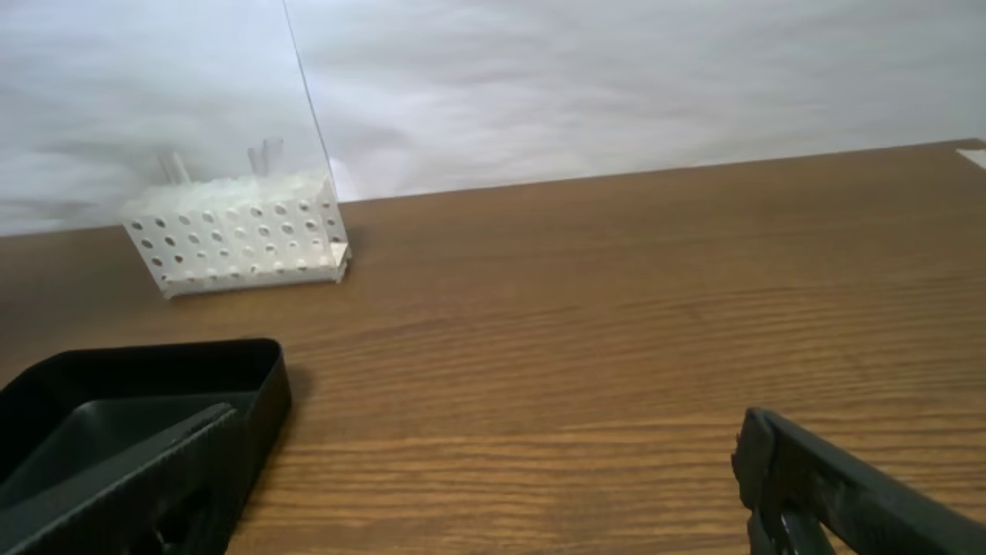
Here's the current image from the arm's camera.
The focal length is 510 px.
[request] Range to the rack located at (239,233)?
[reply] That's 0.454 m.
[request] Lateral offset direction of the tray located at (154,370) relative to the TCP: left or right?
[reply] Confirmed: left.
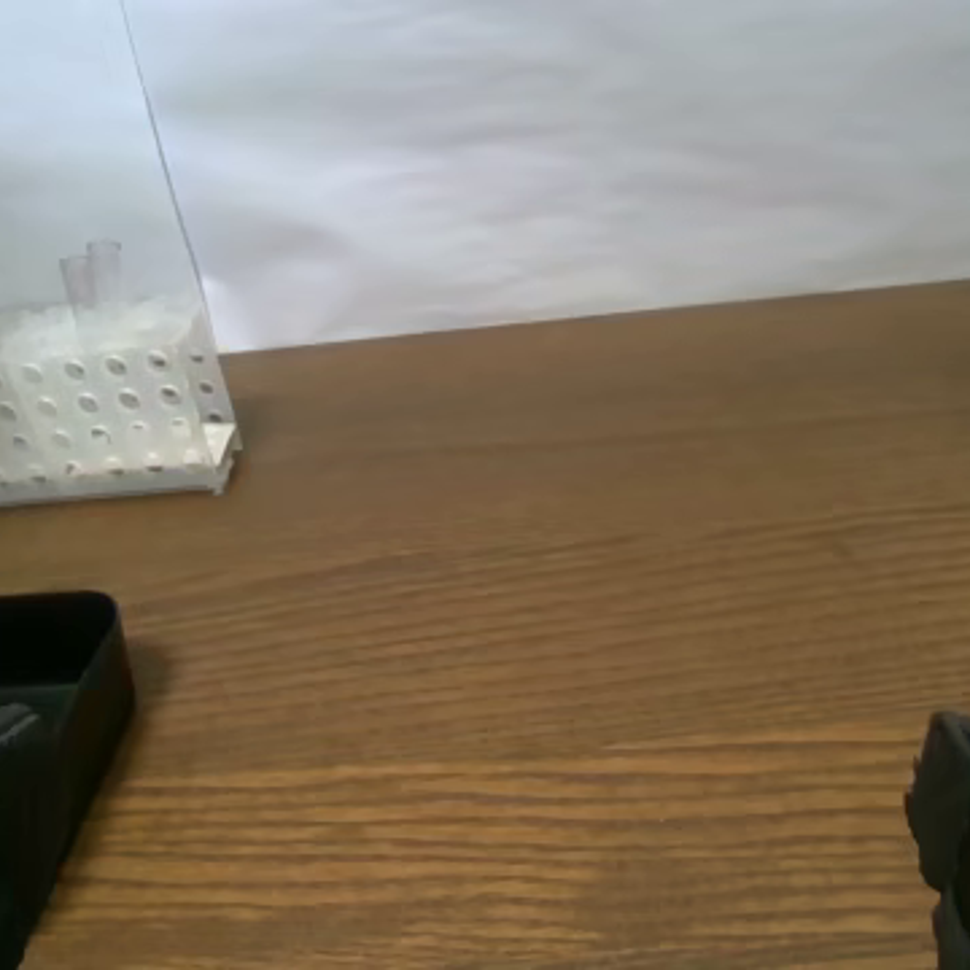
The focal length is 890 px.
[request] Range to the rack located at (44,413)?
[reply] That's 0.456 m.
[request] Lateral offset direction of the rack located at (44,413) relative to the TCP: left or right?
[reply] Confirmed: left.
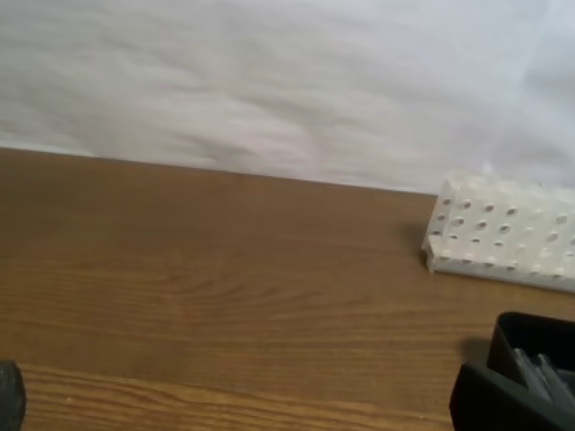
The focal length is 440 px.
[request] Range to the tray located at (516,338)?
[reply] That's 0.338 m.
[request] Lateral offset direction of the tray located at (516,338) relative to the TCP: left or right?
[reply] Confirmed: right.
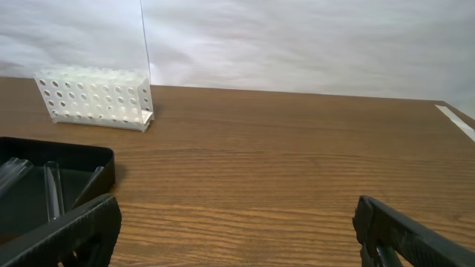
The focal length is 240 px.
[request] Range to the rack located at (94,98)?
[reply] That's 0.433 m.
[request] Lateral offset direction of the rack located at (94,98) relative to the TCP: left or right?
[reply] Confirmed: left.
